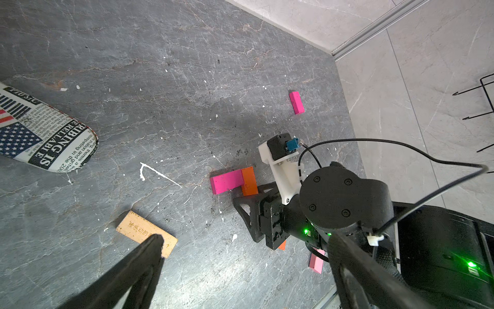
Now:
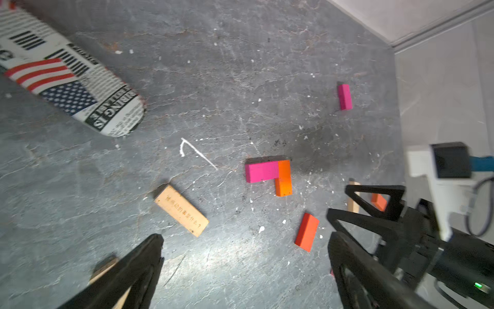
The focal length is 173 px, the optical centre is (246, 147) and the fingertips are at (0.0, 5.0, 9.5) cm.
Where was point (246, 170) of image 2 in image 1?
[211, 182]
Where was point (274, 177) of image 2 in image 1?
[240, 184]
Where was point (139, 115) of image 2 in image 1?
[90, 147]
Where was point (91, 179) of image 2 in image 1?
[41, 221]
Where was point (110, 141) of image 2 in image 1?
[62, 177]
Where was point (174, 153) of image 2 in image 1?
[134, 178]
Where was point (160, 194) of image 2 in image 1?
[121, 222]
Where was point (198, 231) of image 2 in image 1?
[167, 251]
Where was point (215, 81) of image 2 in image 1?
[170, 104]
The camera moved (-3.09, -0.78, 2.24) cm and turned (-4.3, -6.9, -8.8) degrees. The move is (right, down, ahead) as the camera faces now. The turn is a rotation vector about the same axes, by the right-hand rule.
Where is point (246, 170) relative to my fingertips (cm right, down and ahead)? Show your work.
Match in image 1: (211, 182)
Lens distortion: small
Corrected for the turn = (211, 182) rotated by (4.3, 6.9, 8.8) degrees = (229, 164)
Parallax in x = 229 - 246 = -17 px
Pixels from centre = 229 - 246 = -17 px
Depth = (focal length · move right - pixels from centre · move ahead) / parallax = (173 · (-3.09) - (-17) · 2.24) / (-17) = (-534.57 - (-38.08)) / (-17) = -496.49 / (-17) = 29.2 cm
Right of the camera ≈ 0.1 cm
Down from the camera ≈ 3.5 cm
From the fingertips = (right, down, depth) - fingertips = (0.1, 3.5, 29.2) - (0.0, 5.0, 9.5) = (0.1, -1.5, 19.7) cm
If I closed now, would that point be between the fingertips? no
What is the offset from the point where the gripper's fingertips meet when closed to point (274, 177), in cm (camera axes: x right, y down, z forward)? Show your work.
Match in image 1: (240, 184)
Lens distortion: small
Corrected for the turn = (240, 184) rotated by (4.3, 6.9, 8.8) degrees = (256, 171)
Parallax in x = 256 - 274 = -18 px
Pixels from centre = 256 - 246 = 10 px
Depth = (focal length · move right - pixels from centre · move ahead) / parallax = (173 · (-3.09) - 10 · 2.24) / (-18) = (-534.57 - 22.4) / (-18) = -556.97 / (-18) = 30.9 cm
Right of the camera ≈ 5.2 cm
Down from the camera ≈ 4.9 cm
From the fingertips = (right, down, depth) - fingertips = (5.2, 4.9, 30.9) - (0.0, 5.0, 9.5) = (5.2, -0.1, 21.4) cm
If I closed now, would that point be between the fingertips? no
